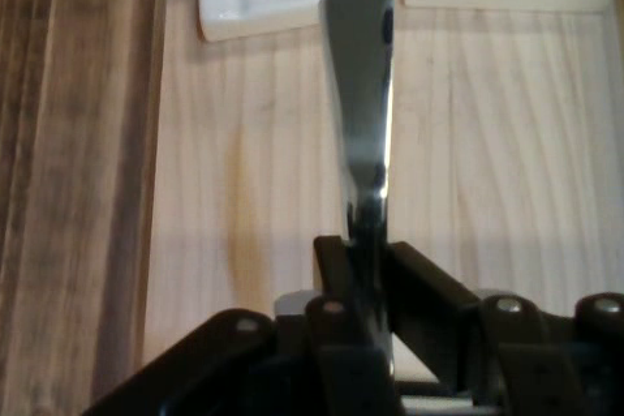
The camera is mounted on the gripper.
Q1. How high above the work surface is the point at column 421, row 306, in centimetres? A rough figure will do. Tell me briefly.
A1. Its height is 14 cm.

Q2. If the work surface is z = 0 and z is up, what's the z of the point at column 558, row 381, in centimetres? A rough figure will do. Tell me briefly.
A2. It's 19 cm up.

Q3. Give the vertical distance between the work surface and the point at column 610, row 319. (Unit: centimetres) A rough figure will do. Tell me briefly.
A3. It's 16 cm up.

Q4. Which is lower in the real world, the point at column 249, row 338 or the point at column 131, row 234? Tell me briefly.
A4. It's the point at column 131, row 234.

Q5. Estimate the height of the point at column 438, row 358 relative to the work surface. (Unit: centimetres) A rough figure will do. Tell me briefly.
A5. Its height is 14 cm.

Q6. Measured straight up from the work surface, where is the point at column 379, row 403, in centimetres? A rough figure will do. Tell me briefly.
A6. It's 19 cm up.

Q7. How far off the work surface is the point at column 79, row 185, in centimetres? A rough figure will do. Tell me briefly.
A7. It's 0 cm up.

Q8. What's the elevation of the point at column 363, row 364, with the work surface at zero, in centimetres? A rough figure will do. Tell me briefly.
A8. It's 18 cm up.

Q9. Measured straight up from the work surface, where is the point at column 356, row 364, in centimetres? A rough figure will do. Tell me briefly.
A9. It's 18 cm up.

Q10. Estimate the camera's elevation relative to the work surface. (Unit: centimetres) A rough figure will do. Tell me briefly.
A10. It's 30 cm up.

